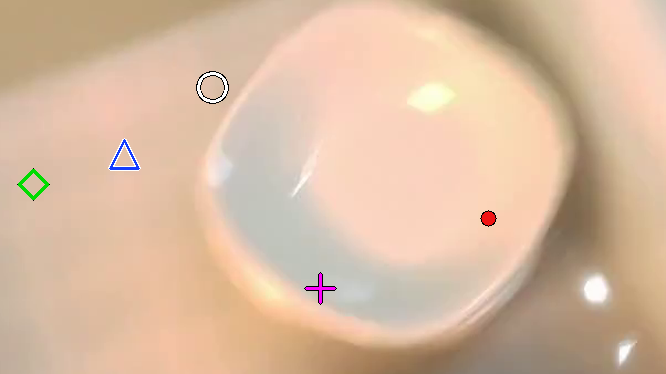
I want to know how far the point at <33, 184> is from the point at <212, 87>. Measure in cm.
Around 9.3 centimeters
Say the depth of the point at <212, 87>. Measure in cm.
Around 48.7 centimeters
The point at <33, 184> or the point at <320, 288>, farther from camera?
The point at <33, 184>
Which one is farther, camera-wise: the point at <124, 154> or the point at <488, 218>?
The point at <124, 154>
